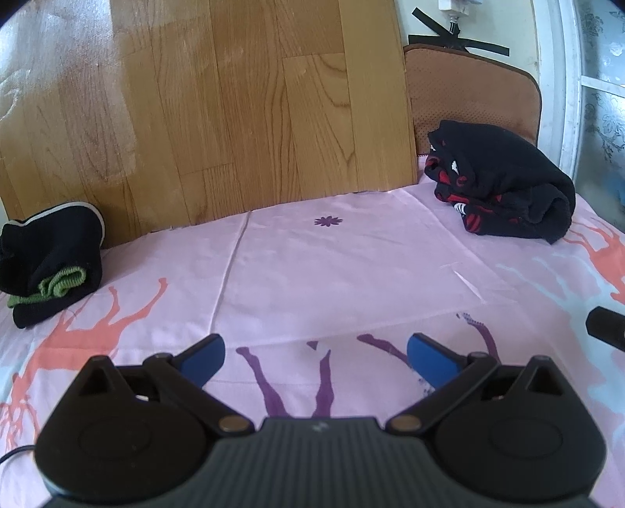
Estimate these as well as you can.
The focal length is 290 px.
<question>Who's closer to the camera, pixel column 551, row 193 or the wood-pattern board located at column 234, row 110? Answer in a sentence.</question>
<answer>Pixel column 551, row 193 is closest.</answer>
<question>Estimate the camera's range to pixel column 393, row 345. A rough figure will do. Answer in a sentence.</question>
<answer>It's 0.19 metres away.</answer>
<question>distance camera pixel column 311, row 31
A rough figure will do. Answer in a sentence.</question>
<answer>It's about 0.32 metres away.</answer>
